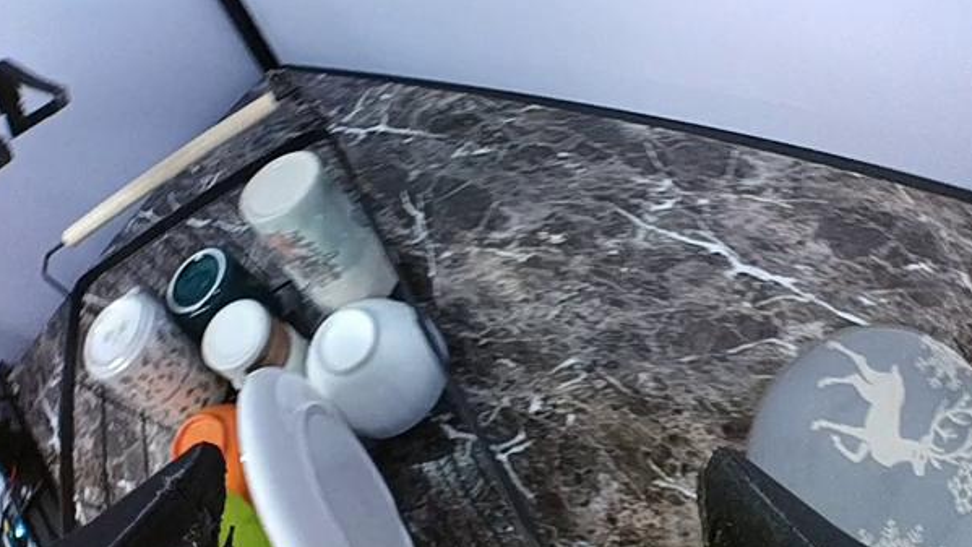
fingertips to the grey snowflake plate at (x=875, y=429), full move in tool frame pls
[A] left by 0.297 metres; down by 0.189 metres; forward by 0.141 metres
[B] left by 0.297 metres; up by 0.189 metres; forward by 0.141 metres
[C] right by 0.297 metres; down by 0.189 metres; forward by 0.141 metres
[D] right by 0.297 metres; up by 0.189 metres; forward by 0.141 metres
[C] right by 0.297 metres; down by 0.189 metres; forward by 0.141 metres
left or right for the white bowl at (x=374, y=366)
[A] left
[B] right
[A] left
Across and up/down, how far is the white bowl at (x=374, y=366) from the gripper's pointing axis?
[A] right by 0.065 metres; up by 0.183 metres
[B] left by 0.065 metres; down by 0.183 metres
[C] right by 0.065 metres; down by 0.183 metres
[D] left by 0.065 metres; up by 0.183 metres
[B] left by 0.065 metres; down by 0.183 metres
